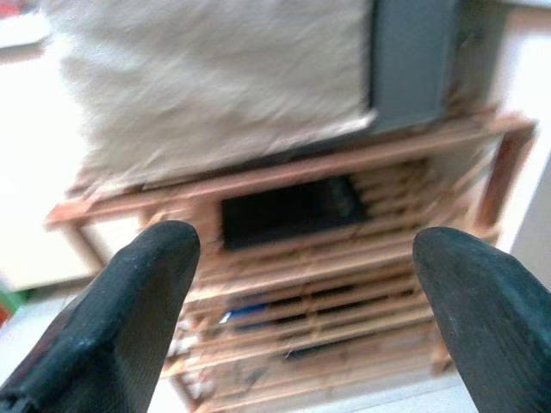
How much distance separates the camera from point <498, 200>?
~18.7 inches
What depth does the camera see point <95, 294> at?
~2.5 inches
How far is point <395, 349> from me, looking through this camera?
~31.9 inches
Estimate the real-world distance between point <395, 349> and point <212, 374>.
~16.5 inches
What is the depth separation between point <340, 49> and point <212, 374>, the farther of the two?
~17.2 inches
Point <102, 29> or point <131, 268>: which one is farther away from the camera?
Point <102, 29>
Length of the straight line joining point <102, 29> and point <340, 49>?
~8.0 inches
